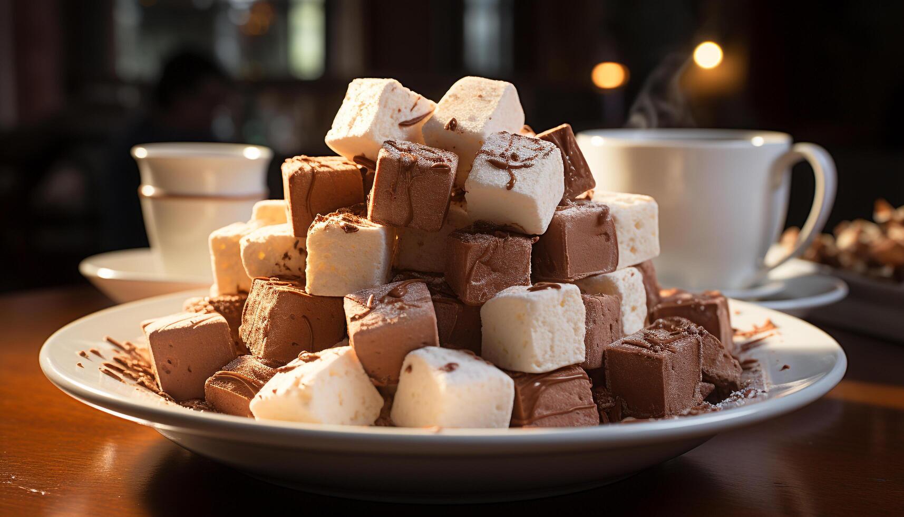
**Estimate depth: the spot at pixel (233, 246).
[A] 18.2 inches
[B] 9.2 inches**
A

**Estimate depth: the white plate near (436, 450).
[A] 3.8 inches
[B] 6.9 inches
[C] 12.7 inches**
C

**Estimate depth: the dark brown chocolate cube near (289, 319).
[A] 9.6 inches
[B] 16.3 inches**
B

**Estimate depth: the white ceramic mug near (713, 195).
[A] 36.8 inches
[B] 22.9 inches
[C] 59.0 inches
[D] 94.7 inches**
B

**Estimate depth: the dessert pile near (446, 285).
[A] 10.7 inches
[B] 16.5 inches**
B

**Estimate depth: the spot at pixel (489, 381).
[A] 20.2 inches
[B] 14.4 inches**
B

